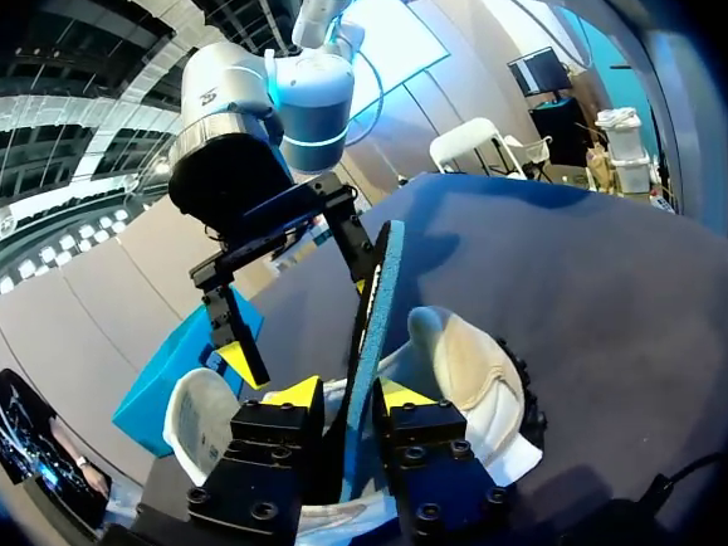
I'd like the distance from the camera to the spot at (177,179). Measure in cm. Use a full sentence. From the viewpoint of this photo, the spot at (177,179) is 11.2 cm away.
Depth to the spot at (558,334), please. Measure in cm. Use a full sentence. From where the picture was taken, the spot at (558,334) is about 17.1 cm away.
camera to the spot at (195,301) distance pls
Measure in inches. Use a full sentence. The distance between the lens and the spot at (195,301) is 85.2 in.
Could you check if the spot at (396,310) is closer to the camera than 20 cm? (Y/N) N.
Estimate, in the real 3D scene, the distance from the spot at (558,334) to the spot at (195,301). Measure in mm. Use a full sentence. The straight-line distance between the spot at (558,334) and the spot at (195,301) is 2670 mm.
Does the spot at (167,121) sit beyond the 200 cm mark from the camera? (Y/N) Y.
